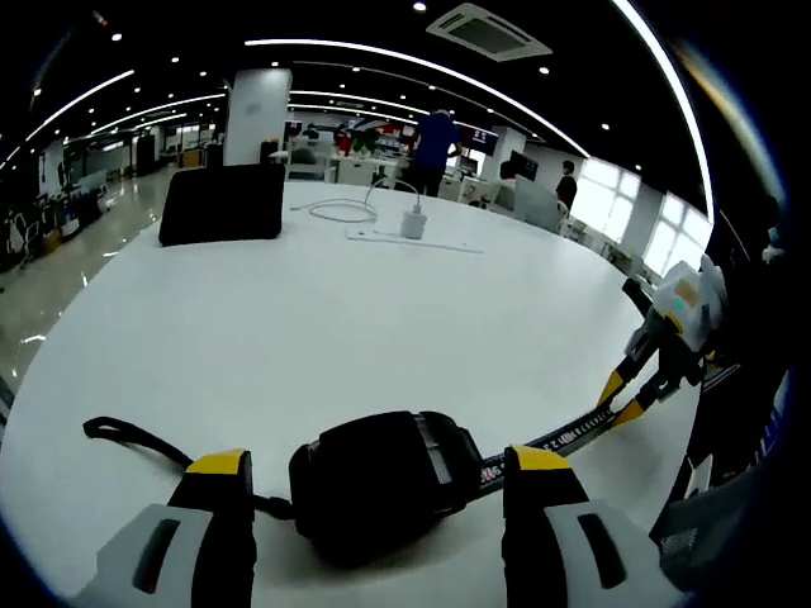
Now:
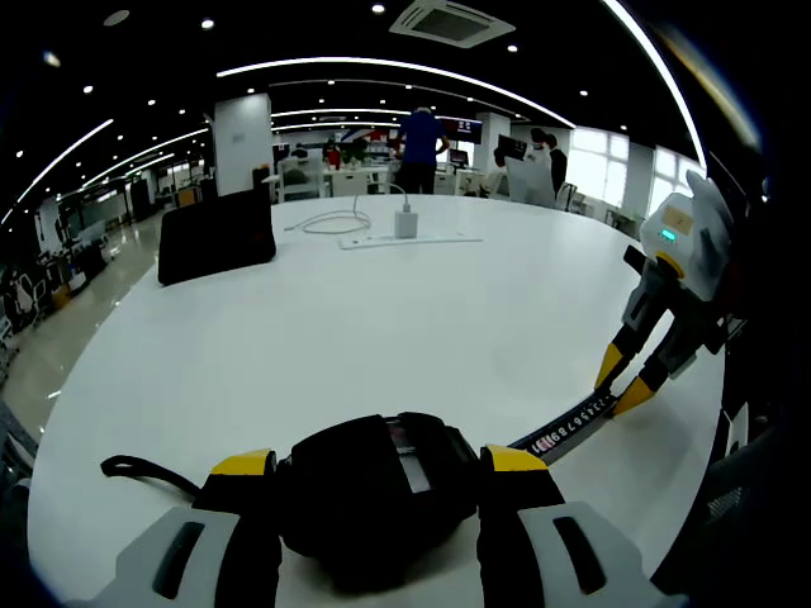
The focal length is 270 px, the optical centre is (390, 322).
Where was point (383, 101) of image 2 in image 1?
[403, 97]
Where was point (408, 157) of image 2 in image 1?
[420, 157]
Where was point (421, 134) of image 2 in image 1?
[436, 137]
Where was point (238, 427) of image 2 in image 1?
[234, 409]
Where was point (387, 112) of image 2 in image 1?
[405, 108]
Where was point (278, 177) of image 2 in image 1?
[286, 154]
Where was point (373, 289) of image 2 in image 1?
[378, 285]
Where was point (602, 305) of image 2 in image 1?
[592, 336]
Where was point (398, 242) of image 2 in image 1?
[404, 241]
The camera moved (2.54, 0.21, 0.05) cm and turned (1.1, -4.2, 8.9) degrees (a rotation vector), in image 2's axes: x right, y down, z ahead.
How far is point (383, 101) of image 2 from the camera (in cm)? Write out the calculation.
In image 1: (403, 97)
Lens distortion: too large to triangulate
Depth ≈ 462.3 cm
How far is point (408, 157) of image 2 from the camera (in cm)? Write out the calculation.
In image 1: (420, 157)
Lens distortion: too large to triangulate
Depth ≈ 259.4 cm
